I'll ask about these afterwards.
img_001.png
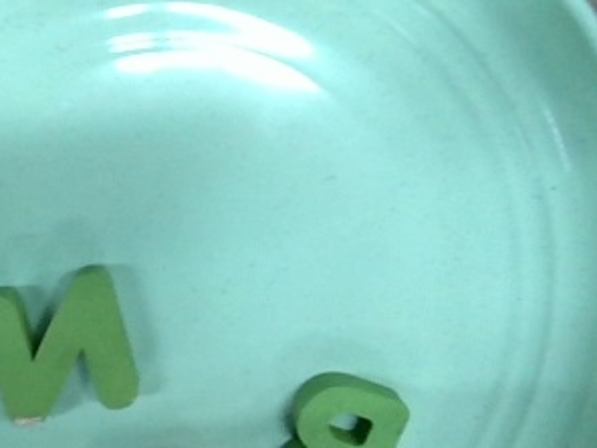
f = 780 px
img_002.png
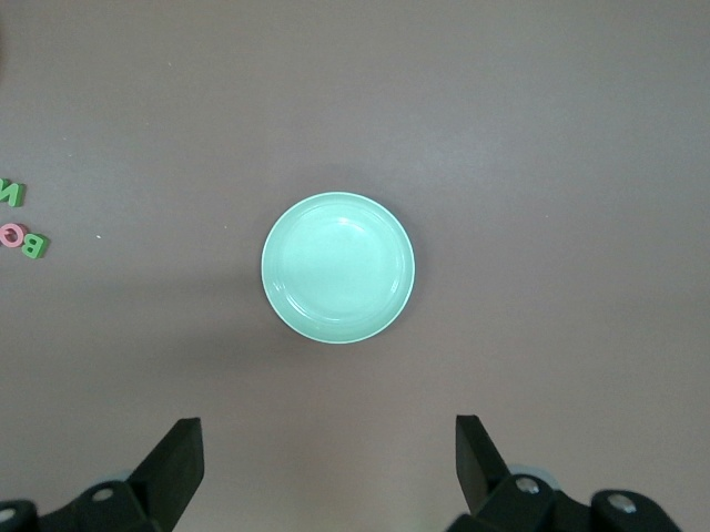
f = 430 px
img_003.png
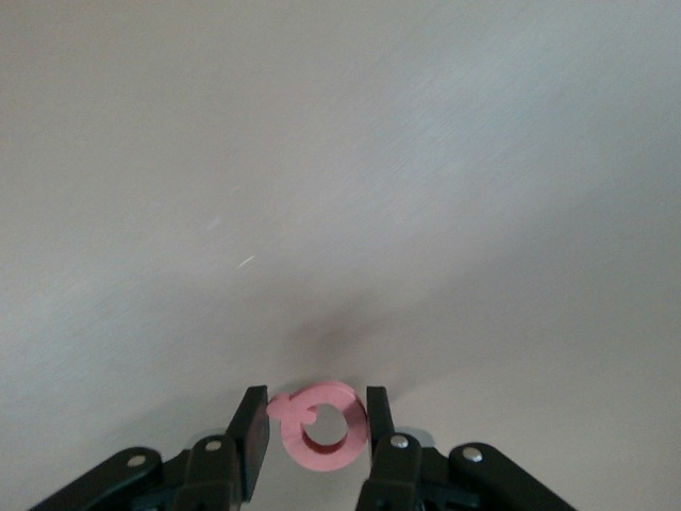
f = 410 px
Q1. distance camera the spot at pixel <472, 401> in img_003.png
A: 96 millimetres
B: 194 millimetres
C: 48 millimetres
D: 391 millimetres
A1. B: 194 millimetres

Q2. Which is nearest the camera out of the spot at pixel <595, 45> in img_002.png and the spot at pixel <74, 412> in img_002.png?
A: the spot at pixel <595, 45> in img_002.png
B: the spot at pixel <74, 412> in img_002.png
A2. A: the spot at pixel <595, 45> in img_002.png

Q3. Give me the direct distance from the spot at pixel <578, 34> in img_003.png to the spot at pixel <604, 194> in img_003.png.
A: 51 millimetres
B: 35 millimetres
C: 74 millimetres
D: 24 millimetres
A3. C: 74 millimetres

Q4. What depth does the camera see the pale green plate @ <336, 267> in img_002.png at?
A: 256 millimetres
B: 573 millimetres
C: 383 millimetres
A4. B: 573 millimetres

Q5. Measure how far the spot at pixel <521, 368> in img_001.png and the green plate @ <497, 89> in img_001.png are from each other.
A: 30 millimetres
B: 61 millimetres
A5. B: 61 millimetres

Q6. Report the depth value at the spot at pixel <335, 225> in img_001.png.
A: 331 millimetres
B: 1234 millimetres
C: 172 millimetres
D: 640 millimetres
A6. C: 172 millimetres

